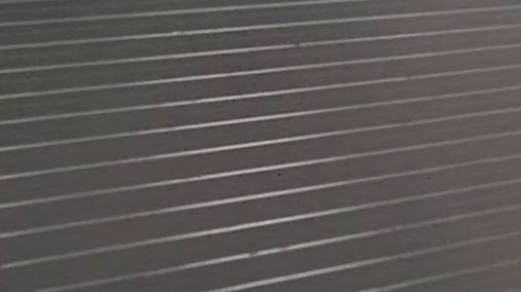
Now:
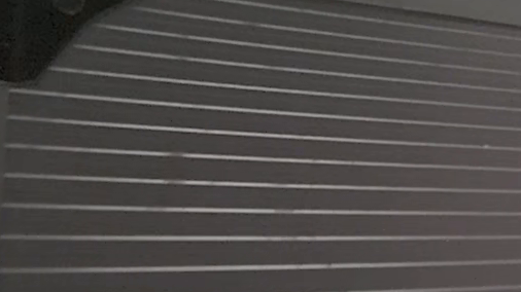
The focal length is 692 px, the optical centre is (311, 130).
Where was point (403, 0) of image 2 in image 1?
out of view
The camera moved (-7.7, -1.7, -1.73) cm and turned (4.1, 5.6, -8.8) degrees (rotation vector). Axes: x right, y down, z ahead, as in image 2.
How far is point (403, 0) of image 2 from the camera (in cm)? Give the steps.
Match in image 1: out of view, so can't triangulate
Depth by eye ≈ 16.7 cm
